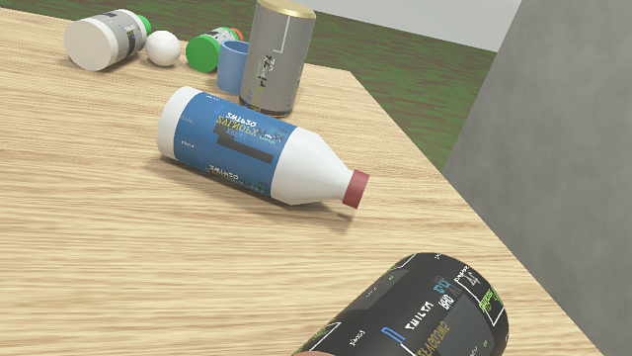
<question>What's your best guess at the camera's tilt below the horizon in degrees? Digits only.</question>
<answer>29</answer>
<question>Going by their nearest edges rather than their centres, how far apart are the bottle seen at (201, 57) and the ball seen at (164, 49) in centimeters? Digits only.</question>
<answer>0.7</answer>
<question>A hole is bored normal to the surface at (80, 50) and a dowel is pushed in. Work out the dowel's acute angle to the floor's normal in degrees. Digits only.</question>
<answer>90</answer>
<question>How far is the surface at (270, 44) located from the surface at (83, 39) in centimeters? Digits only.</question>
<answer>20.4</answer>
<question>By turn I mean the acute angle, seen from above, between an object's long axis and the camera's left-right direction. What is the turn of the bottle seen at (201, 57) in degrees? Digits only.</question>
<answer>79</answer>
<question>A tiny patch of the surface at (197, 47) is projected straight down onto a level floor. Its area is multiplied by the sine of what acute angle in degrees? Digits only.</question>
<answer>0</answer>
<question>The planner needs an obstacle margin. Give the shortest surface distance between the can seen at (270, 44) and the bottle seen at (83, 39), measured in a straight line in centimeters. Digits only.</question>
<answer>13.8</answer>
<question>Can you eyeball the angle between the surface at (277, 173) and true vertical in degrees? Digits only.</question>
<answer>10</answer>
